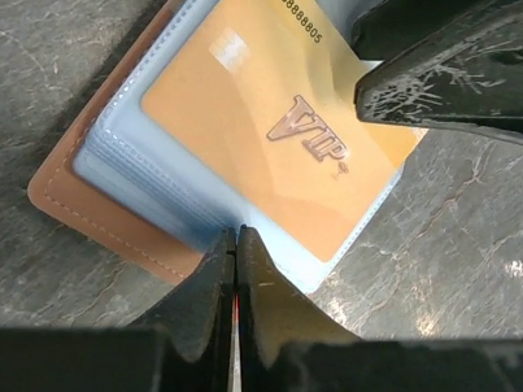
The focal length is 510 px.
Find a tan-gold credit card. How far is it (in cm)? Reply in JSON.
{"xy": [253, 96], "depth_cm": 13.8}
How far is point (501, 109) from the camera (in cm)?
12.9
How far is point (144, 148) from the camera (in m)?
0.127
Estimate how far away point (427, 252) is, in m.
0.214
